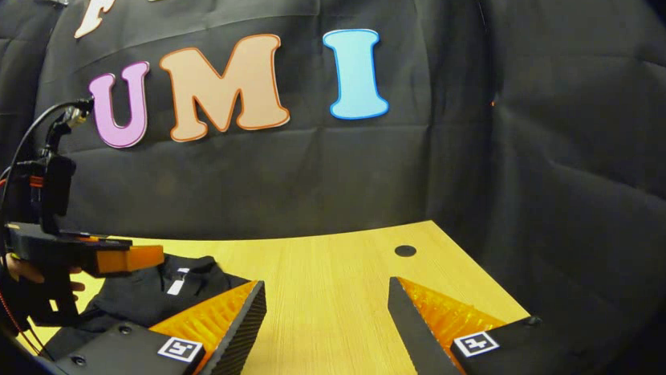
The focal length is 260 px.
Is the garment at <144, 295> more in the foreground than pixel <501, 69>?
yes
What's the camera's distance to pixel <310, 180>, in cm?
77.7 centimeters
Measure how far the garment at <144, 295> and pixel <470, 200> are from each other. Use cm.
102.4 centimeters
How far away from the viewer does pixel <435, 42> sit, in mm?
652 millimeters
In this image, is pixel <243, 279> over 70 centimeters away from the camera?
no
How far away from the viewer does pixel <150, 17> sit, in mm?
542 millimeters
